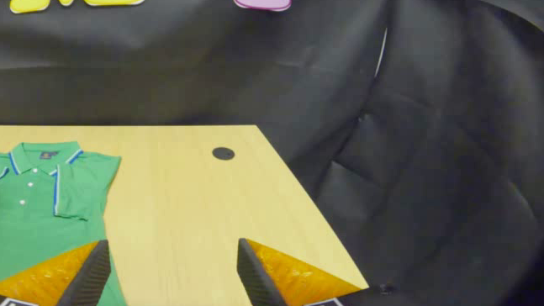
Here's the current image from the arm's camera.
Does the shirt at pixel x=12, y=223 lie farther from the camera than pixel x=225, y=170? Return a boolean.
false
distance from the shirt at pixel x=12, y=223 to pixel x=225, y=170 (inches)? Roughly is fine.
18 in
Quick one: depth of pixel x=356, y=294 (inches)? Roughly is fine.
4 in
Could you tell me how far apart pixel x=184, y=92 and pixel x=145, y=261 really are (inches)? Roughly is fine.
19 in
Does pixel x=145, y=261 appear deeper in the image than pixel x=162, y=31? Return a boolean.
false
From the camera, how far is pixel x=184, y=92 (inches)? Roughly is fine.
26 in
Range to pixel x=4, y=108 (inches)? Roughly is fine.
17 in
